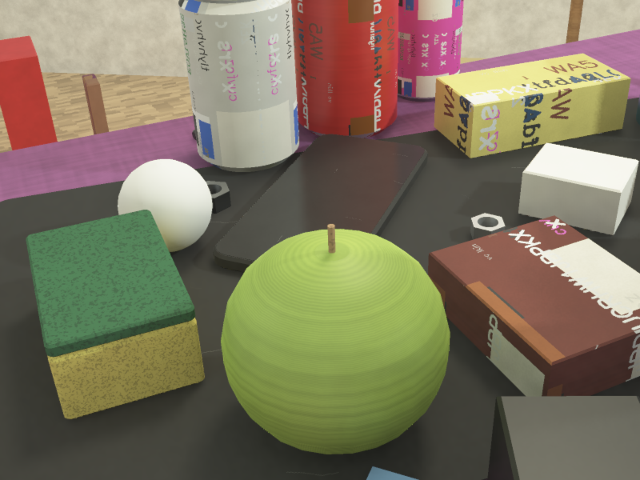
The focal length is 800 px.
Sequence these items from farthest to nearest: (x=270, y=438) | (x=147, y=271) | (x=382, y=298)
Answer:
(x=147, y=271) → (x=270, y=438) → (x=382, y=298)

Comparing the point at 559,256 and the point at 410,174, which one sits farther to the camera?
the point at 410,174

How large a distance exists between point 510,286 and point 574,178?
10.7 cm

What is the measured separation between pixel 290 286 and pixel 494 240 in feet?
0.459

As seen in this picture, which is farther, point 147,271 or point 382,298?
point 147,271

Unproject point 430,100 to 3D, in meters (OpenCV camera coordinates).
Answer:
(0.080, -0.101, 0.581)

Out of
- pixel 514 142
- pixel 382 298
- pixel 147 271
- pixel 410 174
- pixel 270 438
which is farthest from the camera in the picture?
pixel 514 142

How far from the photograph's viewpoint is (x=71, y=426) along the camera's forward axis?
31.6cm

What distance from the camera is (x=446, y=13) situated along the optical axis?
54.7 cm

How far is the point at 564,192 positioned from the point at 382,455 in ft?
0.632

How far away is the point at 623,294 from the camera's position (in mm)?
332

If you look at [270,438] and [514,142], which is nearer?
[270,438]

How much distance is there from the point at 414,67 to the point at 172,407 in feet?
1.094

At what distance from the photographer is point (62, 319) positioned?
1.020 ft

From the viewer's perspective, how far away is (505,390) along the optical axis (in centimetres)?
32.4

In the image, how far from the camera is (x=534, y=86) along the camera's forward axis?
0.503m

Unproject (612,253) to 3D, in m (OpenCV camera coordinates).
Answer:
(0.148, 0.007, 0.405)

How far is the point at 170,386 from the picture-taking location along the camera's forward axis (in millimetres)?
328

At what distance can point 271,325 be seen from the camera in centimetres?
26.2

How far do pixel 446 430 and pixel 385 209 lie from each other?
15.7cm

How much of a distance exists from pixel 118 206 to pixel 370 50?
0.191 meters

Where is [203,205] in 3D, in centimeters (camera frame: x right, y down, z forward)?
(-5.9, -1.8, 40.4)

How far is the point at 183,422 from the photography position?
12.43 inches
